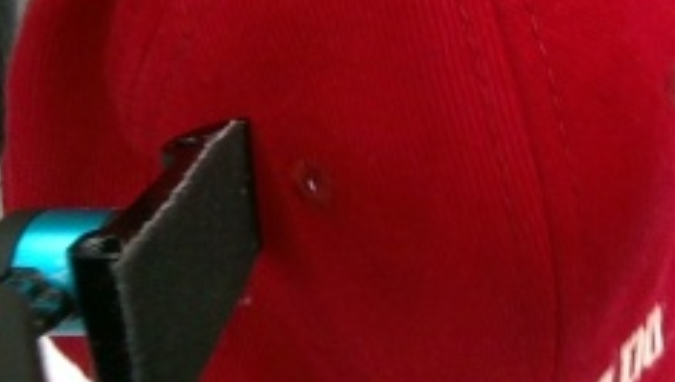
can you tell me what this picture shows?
it's a close-up of a red cap with stitched seams and part of some white lettering, with a black and teal gripper at the left.
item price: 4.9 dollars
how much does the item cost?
it costs 4.9 dollars.
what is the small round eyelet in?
the red fabric
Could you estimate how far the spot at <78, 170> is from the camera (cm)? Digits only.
11.5
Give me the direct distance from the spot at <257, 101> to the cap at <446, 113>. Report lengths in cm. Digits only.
2.8
